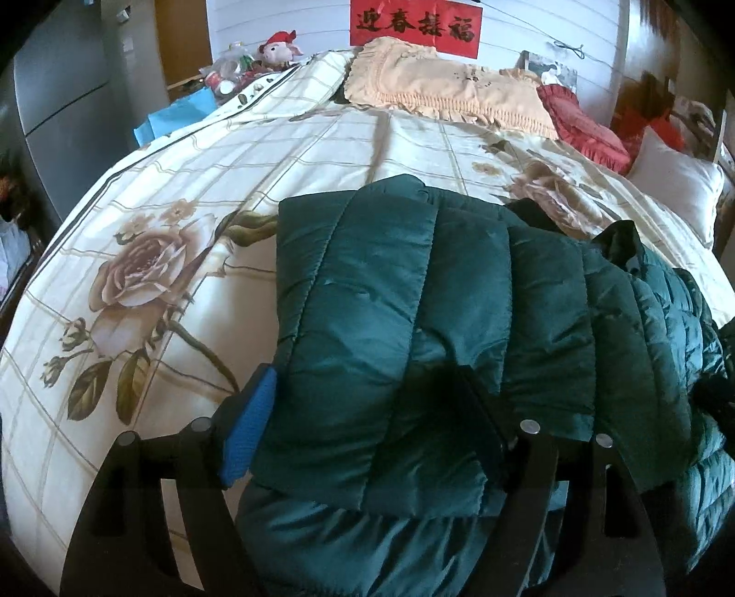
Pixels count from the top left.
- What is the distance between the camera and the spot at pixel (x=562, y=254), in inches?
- 5.2 inches.
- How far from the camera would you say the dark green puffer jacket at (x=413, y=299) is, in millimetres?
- 120 millimetres.
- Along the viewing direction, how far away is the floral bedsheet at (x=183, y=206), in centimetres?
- 28.1 centimetres.
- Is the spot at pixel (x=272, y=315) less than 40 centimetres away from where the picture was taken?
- Yes.
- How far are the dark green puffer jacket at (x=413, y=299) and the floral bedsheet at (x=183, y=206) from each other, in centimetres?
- 31.1 centimetres.
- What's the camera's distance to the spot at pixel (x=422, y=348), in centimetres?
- 10.9 centimetres.
